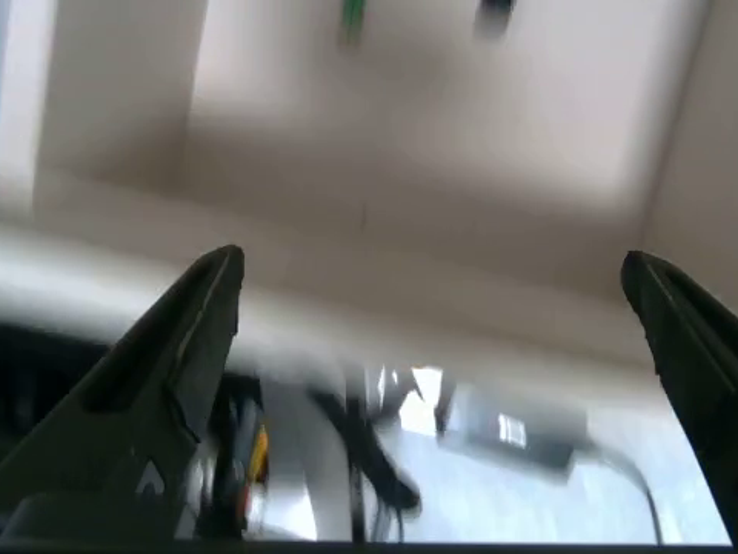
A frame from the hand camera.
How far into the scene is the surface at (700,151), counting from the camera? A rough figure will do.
approx. 28cm
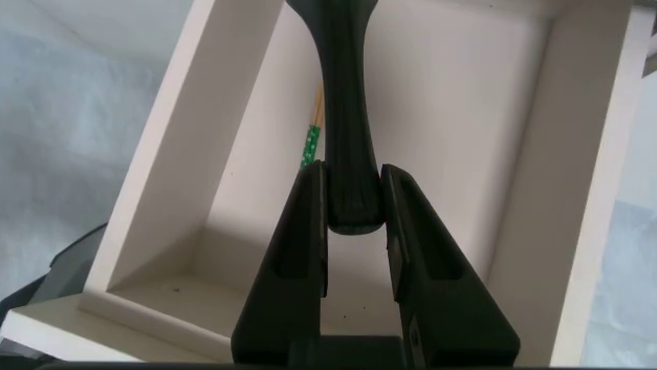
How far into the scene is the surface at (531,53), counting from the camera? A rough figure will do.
approx. 38cm
